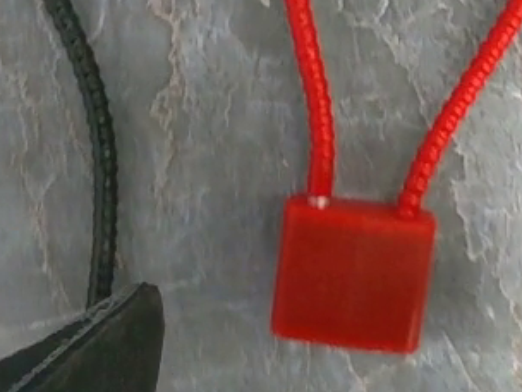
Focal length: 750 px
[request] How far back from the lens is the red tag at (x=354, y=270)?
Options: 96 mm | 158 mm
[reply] 158 mm
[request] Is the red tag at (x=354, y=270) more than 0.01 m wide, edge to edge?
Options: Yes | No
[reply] Yes
